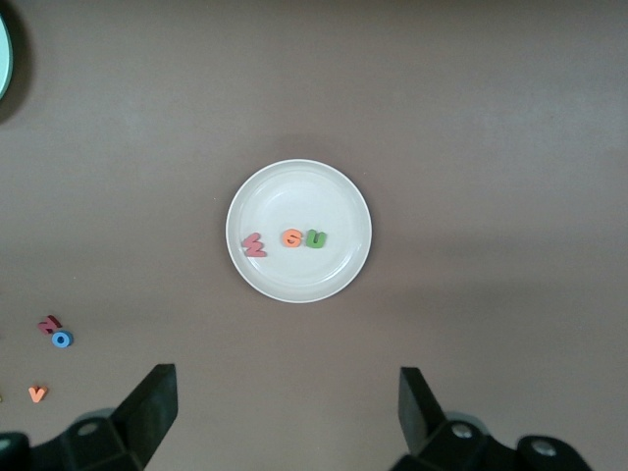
> Let me know the depth of the beige plate at (293, 284). Report lengths in mm. Answer in JSON.
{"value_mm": 548}
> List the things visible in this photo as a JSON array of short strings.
["white round plate", "pink letter piece", "orange letter pieces", "green letter piece", "dark red letter piece", "blue ring-shaped letter piece", "edge of a light teal round object", "black gripper fingers", "grey-brown surface"]
> How far away from the viewer does pixel (379, 349) sit? Report lengths in mm. Answer in JSON.
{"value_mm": 576}
> Is pixel (603, 399) further away from the camera than pixel (52, 63)? Answer in JSON.
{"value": true}
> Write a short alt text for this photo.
Overhead view of a round white plate holding colourful letter pieces on a plain grey-brown surface, with more letters at the left and black gripper fingers at the bottom.
> Tell me the distance from the camera to pixel (254, 272). Report lengths in mm. Answer in JSON.
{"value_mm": 540}
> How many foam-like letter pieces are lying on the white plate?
There are three letter pieces on the white plate.
